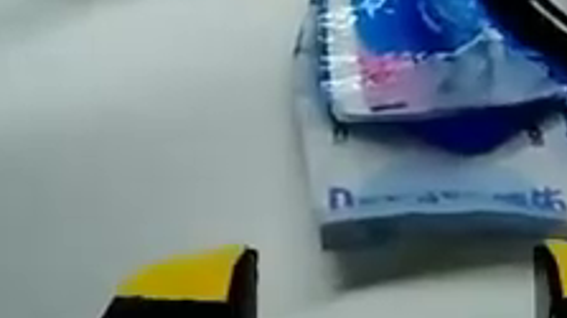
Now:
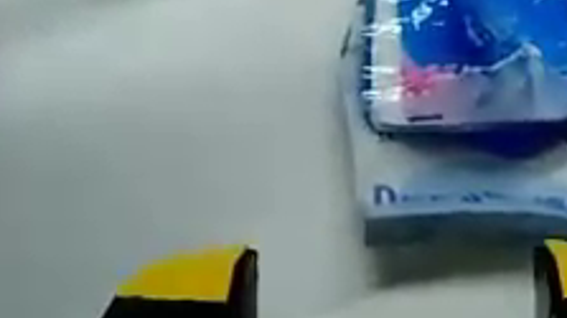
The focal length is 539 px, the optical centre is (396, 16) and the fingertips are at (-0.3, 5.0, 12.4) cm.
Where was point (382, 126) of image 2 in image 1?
[345, 117]
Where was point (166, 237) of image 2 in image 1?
[139, 245]
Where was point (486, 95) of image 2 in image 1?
[448, 81]
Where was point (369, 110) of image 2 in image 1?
[331, 102]
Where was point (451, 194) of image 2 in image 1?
[408, 195]
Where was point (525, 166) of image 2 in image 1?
[483, 161]
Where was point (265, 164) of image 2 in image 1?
[225, 168]
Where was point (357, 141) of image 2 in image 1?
[311, 144]
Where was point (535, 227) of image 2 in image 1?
[498, 225]
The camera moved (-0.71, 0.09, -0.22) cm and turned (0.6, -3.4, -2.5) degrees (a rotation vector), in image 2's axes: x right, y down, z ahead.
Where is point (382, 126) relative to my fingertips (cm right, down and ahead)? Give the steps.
Match in image 1: (345, 117)
Lens distortion: small
With the camera's turn undone = (345, 117) rotated by (-0.6, 3.4, 2.5) degrees = (373, 121)
Shift in x = 373 - 382 = -9 px, too small to triangulate
Depth by eye ≈ 20.6 cm
Right of the camera = (x - centre x) × depth / focal length = (382 - 396) × 20.6 / 539 = -0.5 cm
Down from the camera = (y - centre y) × depth / focal length = (126 - 16) × 20.6 / 539 = 4.2 cm
Offset = (right, down, depth) - fingertips = (-0.5, 4.2, 20.6) - (-0.3, 5.0, 12.4) = (-0.2, -0.8, 8.2) cm
If I closed now, would that point be between the fingertips? no
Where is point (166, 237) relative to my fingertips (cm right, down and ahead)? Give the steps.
Match in image 1: (139, 245)
Lens distortion: too large to triangulate
Depth by eye ≈ 18.2 cm
Right of the camera ≈ -8.9 cm
Down from the camera ≈ 8.5 cm
Offset = (right, down, depth) - fingertips = (-8.9, 8.5, 18.2) - (-0.3, 5.0, 12.4) = (-8.6, 3.5, 5.8) cm
If I closed now, would that point be between the fingertips? no
